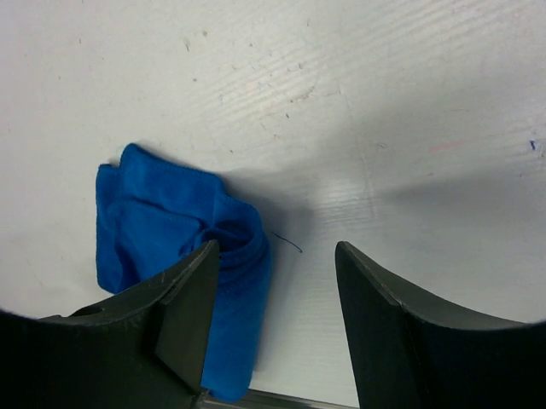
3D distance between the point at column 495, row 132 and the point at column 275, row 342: 20.0 cm
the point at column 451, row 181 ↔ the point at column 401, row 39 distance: 6.8 cm
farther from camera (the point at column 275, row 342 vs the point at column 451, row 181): The point at column 275, row 342
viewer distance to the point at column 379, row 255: 18.7 cm
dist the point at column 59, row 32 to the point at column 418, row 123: 26.4 cm
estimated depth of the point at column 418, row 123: 15.4 cm
